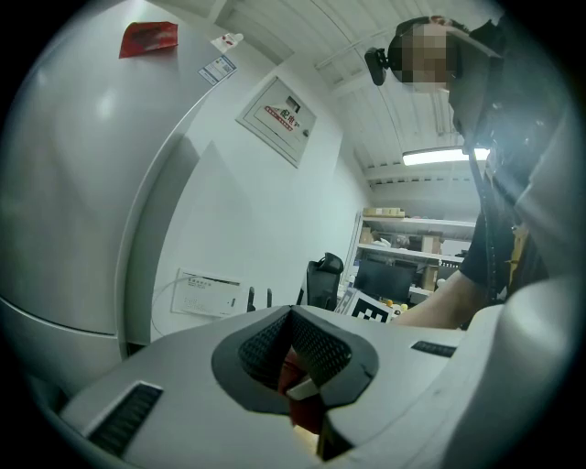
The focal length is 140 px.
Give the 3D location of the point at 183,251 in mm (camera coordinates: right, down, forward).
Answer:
(-468, 72, 504)

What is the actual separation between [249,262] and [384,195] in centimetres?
277.3

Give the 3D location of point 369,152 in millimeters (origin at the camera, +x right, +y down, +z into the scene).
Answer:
(1257, -1345, 1893)

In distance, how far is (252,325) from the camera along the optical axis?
7.4 centimetres

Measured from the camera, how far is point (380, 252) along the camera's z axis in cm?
188.1

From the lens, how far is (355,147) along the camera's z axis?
74.95 inches

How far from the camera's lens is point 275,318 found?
0.09m

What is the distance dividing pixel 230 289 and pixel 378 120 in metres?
2.36

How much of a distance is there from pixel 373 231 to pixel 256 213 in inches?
70.66

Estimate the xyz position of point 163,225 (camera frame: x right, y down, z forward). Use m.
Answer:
(-0.529, -0.037, 0.447)

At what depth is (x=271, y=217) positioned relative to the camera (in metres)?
0.79

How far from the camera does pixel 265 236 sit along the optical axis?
0.77 metres

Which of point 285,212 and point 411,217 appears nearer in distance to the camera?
point 285,212

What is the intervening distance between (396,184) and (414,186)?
1.105ft

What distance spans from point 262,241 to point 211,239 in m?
0.27

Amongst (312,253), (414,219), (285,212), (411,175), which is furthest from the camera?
(411,175)

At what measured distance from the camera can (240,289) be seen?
2.199ft

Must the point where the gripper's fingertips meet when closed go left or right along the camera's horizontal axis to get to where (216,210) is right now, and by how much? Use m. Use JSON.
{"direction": "left", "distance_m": 0.355}

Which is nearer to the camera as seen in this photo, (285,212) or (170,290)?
(170,290)

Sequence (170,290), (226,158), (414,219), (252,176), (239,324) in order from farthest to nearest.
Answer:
1. (414,219)
2. (252,176)
3. (226,158)
4. (170,290)
5. (239,324)

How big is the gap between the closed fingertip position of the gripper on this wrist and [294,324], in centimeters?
2.3

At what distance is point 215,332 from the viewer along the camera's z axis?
63mm

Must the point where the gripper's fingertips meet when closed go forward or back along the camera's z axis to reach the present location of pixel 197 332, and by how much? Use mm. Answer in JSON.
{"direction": "back", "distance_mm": 51}

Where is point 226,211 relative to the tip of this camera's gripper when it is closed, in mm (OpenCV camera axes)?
(-320, -166, 506)

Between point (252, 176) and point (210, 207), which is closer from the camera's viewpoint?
point (210, 207)

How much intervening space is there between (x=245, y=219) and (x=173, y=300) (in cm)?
52.2

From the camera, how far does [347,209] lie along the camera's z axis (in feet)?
6.01
